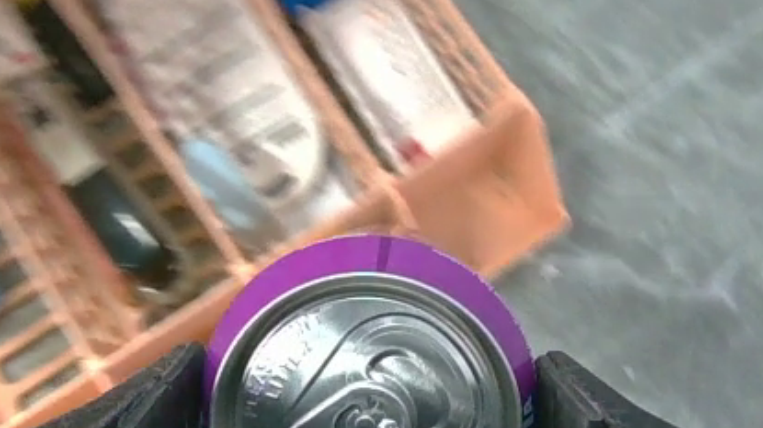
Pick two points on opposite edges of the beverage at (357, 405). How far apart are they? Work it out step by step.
Actual span ~ 5.6 cm
Edge pixels: (208, 405), (530, 405)
Span in pixels = 530 - 208 = 322 px
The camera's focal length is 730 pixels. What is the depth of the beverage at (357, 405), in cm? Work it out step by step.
Distance from the camera = focal length * actual span / span in pixels = 730 * 5.6 / 322 = 12.7 cm
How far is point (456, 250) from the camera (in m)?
0.435
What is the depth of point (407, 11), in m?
0.420
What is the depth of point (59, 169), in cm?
37.9
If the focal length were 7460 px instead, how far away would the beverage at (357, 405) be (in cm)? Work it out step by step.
Distance from the camera = focal length * actual span / span in pixels = 7460 * 5.6 / 322 = 129.7 cm
